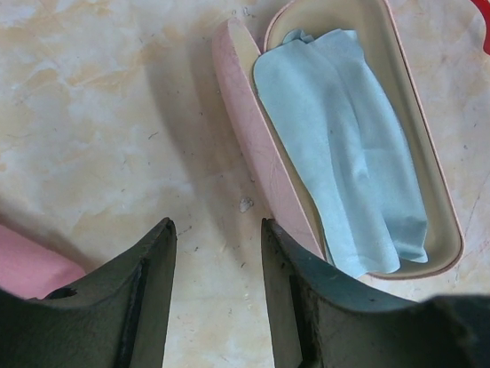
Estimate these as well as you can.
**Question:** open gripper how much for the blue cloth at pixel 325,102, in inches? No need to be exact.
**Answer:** 2 inches

